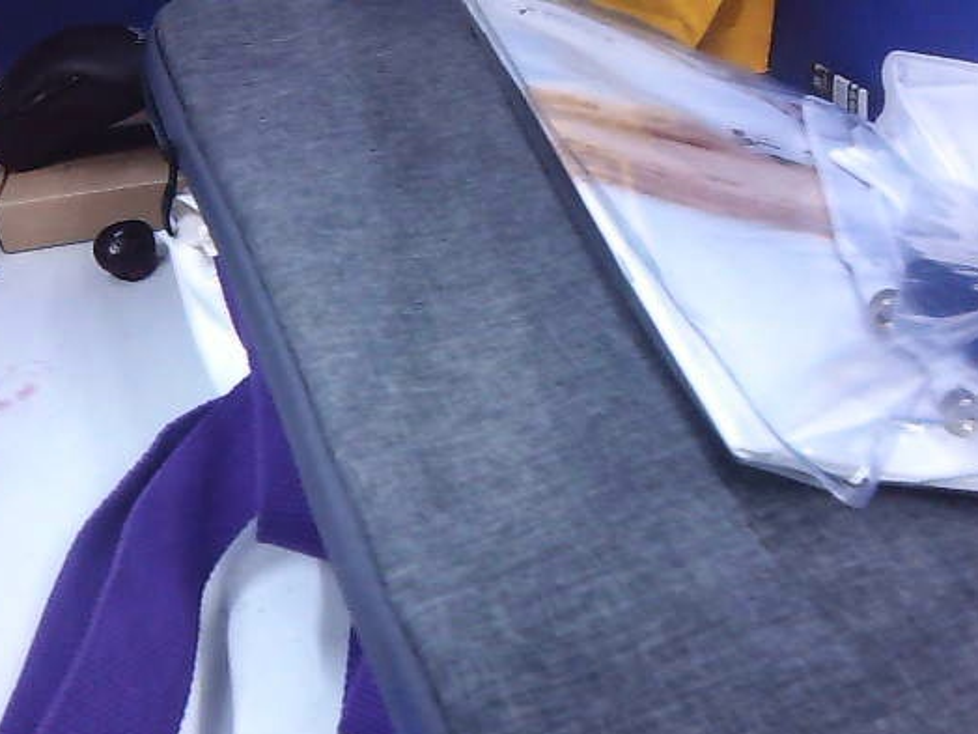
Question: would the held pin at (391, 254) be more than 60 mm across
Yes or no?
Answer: The camera can't see the held pin from here.

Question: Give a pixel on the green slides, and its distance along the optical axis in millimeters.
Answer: I can't find the green slides in this picture.

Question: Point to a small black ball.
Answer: (125, 249)

